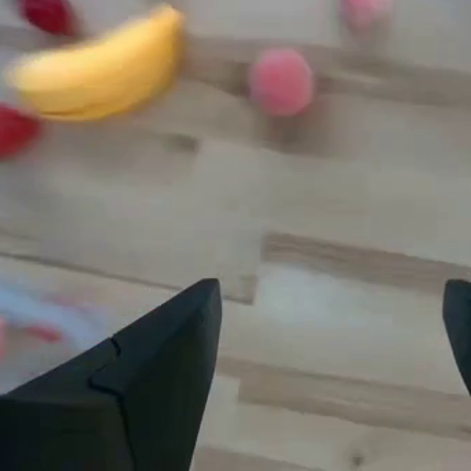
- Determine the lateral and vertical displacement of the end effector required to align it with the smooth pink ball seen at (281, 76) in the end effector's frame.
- 2.1 cm left and 4.5 cm up
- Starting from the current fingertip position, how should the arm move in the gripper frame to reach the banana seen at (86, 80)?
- 11.8 cm left, 4.4 cm up and 13.6 cm forward
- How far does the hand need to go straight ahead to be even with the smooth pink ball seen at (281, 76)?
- 13.6 cm
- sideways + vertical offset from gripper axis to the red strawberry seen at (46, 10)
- 14.3 cm left and 7.7 cm up
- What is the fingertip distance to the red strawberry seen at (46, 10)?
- 22.8 cm
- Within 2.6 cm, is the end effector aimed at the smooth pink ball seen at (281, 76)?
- no
